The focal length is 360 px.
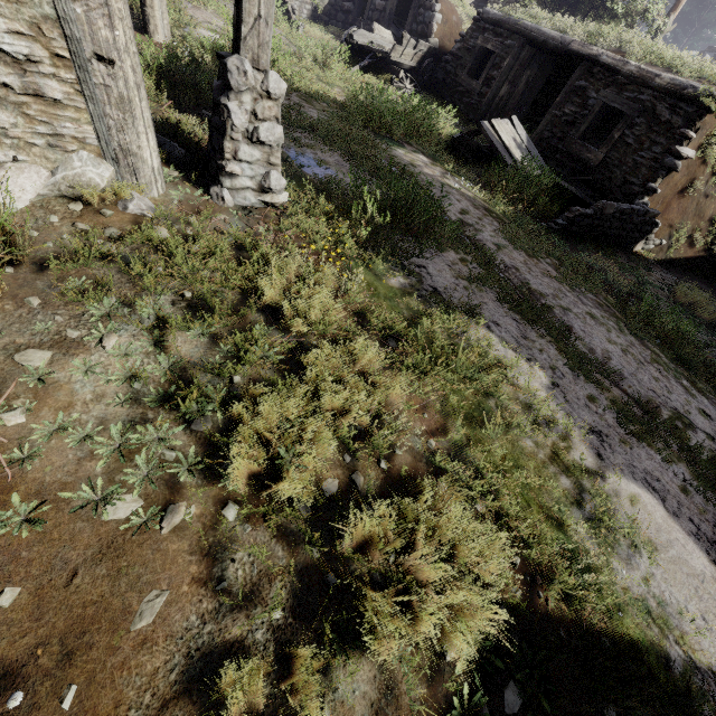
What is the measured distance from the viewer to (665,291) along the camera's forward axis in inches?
283

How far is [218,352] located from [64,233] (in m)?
1.45

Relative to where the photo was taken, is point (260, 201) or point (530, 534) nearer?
point (530, 534)

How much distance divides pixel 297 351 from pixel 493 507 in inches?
72.5

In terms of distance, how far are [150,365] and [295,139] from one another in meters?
4.70

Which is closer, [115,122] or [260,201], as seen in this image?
[115,122]

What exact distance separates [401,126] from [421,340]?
6.26m

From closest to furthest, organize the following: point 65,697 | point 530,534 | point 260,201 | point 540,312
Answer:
point 65,697, point 530,534, point 260,201, point 540,312

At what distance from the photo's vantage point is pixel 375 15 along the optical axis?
590 inches

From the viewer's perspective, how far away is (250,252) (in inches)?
137

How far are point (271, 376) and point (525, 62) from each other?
13.7m

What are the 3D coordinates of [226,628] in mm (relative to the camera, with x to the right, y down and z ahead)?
(-606, 1246, 1650)

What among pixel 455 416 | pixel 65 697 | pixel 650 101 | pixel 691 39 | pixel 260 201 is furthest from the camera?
pixel 691 39

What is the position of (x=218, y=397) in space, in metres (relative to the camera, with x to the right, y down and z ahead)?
(-0.91, 0.26, 2.35)

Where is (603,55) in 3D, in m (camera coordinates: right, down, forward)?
(6.11, -7.54, 8.91)

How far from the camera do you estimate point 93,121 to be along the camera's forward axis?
300 cm

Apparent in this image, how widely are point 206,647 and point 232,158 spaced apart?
158 inches

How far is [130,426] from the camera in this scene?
2.03 metres

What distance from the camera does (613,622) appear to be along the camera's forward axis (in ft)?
7.55

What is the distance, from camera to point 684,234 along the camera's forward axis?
877cm

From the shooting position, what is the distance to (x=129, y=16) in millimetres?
2805

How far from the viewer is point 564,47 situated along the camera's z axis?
968 centimetres

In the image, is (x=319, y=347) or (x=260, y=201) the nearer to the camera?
(x=319, y=347)
